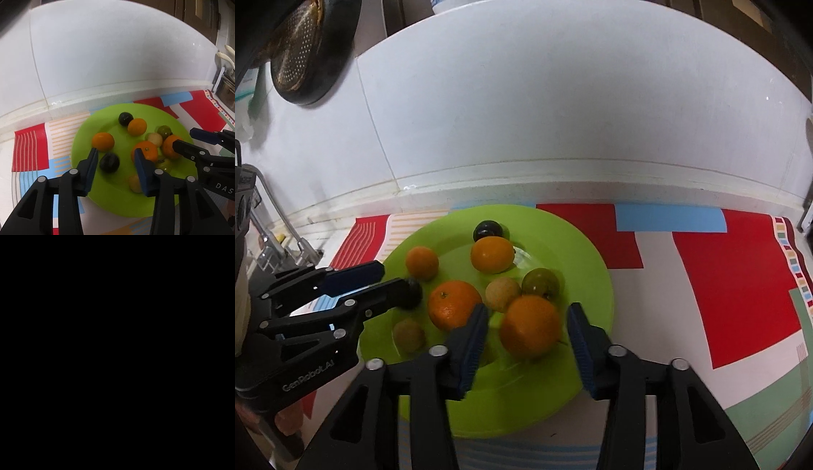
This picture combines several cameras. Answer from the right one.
Tell me the width of the big orange at (530, 325) in the real world. 38 mm.
Range to the white backsplash at (560, 109)? 180 mm.
The big orange at (530, 325) is how far from the lime-green plate at (589, 274)? 68 mm.
